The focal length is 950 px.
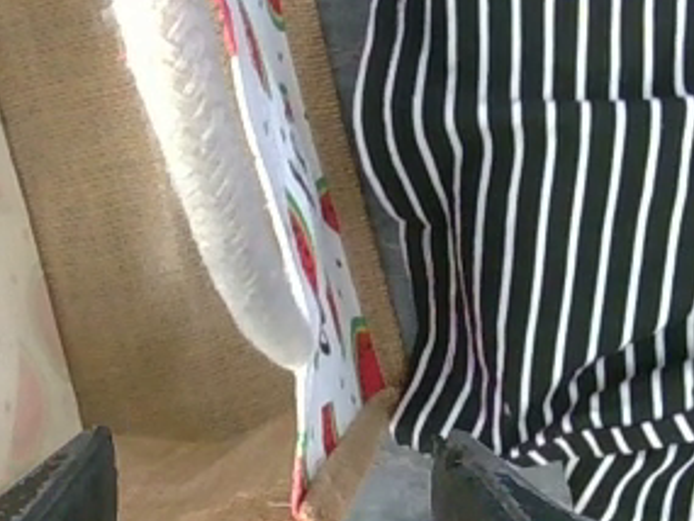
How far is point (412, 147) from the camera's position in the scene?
297 millimetres

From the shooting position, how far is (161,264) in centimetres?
35.9

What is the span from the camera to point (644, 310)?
293 mm

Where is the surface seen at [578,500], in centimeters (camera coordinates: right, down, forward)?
(8.2, 8.5, 33.6)

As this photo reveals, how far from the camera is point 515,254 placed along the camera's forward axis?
0.303m

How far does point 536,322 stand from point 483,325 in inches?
0.71

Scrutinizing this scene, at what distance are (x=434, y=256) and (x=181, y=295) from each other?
0.099 m

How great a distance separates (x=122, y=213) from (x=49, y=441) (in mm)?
90

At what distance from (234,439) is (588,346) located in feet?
0.431

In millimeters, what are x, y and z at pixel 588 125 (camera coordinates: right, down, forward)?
(69, -38, 282)

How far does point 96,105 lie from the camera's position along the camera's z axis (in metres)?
0.359

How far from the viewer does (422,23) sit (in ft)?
0.988

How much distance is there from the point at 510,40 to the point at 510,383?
106mm

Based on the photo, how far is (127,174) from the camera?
0.359 m

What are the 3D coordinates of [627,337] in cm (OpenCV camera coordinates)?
(8.5, 2.4, 29.4)

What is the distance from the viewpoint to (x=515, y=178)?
0.968ft

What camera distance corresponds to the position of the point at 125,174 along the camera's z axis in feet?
1.179

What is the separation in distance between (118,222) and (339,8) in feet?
0.371
